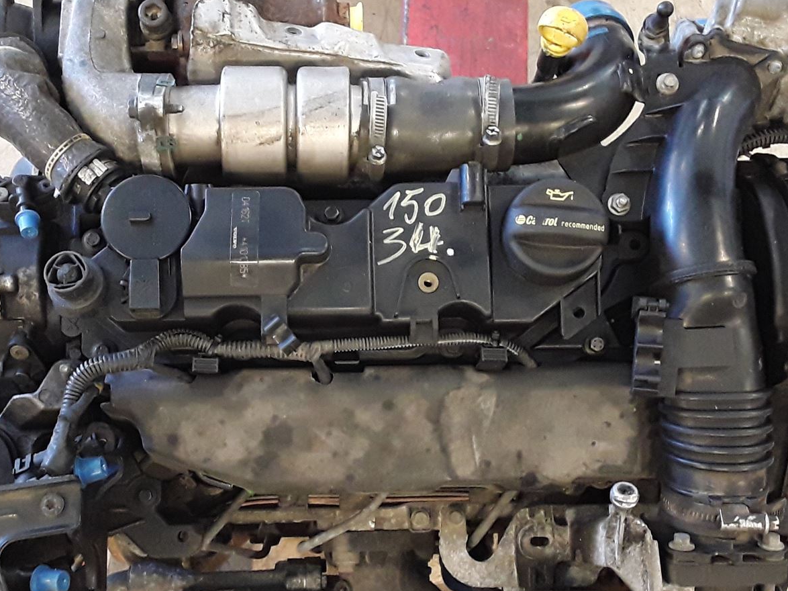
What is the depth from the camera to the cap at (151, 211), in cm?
70.4
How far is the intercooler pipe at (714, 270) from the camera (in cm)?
70.7
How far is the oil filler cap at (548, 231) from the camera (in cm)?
69.8
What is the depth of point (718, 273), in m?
0.669
